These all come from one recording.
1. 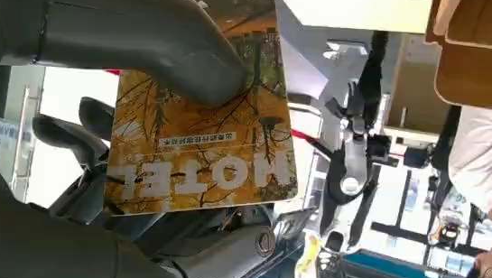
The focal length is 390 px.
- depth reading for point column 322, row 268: 2.03 m
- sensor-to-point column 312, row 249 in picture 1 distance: 2.14 m
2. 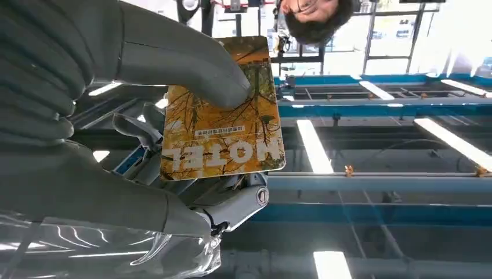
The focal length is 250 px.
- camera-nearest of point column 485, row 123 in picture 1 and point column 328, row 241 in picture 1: point column 485, row 123 in picture 1
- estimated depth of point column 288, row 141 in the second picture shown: 3.72 m
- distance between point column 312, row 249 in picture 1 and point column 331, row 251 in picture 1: 0.28 m
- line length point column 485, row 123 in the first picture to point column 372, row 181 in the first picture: 1.08 m
